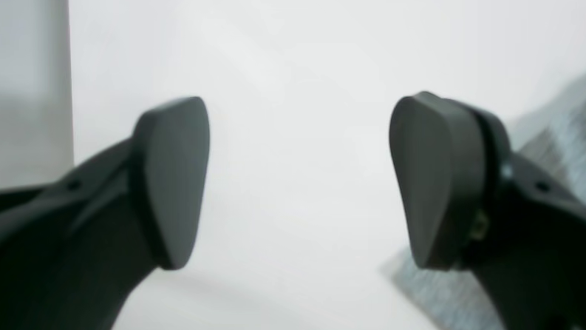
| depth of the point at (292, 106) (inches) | 10.4 |
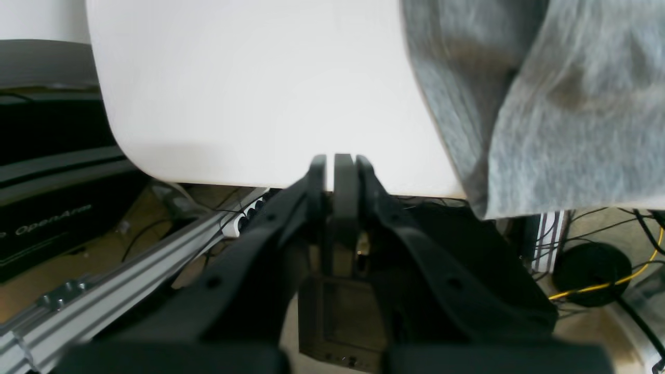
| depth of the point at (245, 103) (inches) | 7.9 |
